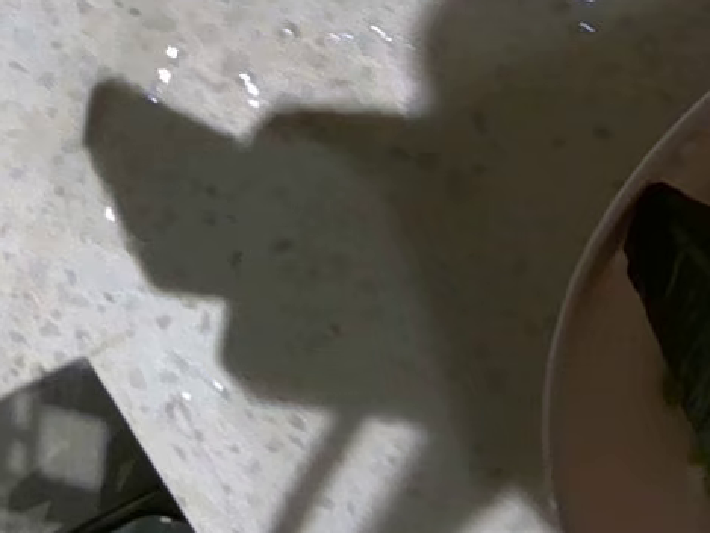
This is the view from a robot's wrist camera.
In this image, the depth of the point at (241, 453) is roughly 189 mm.
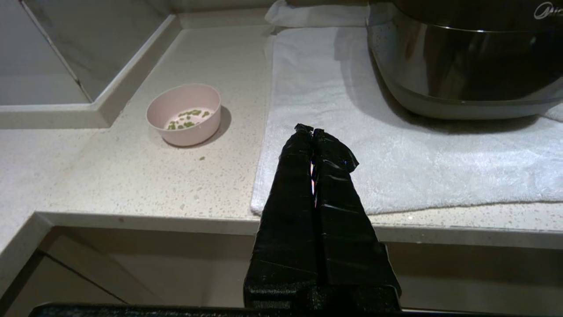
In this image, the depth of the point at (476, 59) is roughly 313 mm.
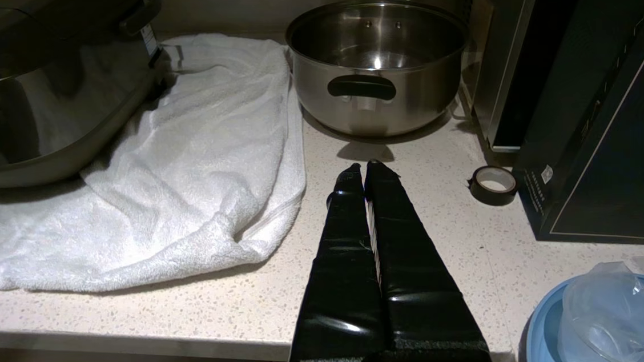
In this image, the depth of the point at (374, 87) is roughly 389 mm.
